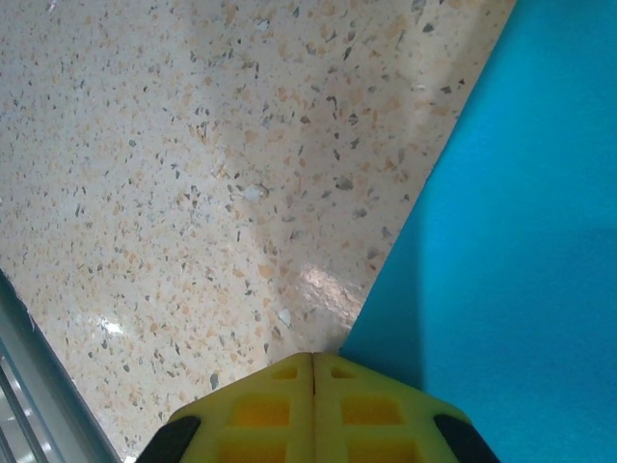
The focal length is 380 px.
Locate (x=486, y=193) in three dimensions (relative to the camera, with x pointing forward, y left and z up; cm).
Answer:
(6.7, -3.2, 0.8)

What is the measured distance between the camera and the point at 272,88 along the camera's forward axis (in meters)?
0.103

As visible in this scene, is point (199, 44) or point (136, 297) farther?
point (136, 297)

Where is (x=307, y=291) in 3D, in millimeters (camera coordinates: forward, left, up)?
(97, 1, -14)

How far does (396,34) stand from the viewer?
0.083 meters

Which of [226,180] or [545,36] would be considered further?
[226,180]

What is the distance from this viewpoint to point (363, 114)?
88 millimetres

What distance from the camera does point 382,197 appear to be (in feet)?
0.282

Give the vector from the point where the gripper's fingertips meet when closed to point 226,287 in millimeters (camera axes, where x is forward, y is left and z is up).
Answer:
(20, 27, 19)

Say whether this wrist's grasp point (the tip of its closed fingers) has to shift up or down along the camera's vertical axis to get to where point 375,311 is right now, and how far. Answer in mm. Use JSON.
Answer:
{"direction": "up", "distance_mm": 18}

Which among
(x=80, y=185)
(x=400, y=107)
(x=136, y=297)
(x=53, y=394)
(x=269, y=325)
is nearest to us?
(x=400, y=107)

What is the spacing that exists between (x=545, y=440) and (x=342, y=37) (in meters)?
0.093

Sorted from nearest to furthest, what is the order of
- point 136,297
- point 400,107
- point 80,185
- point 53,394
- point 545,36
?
point 545,36, point 400,107, point 136,297, point 80,185, point 53,394

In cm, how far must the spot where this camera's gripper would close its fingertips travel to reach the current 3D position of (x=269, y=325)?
1.9

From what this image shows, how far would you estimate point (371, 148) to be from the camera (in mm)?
87

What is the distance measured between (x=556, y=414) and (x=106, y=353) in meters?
0.152

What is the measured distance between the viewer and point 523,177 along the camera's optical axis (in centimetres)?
6.4

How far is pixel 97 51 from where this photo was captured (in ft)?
0.499

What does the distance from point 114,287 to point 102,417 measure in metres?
0.054

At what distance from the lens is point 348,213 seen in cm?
9.1

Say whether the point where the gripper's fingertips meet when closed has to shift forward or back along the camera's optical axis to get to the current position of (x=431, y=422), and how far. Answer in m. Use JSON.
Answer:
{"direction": "back", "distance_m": 0.031}

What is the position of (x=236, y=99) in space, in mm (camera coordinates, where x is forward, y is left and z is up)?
(110, 21, 40)

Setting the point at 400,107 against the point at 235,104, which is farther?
the point at 235,104

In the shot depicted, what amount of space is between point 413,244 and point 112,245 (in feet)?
0.398

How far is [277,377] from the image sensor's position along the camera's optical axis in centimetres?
7.9

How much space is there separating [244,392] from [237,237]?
49 millimetres

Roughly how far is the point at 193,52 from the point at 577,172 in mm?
112
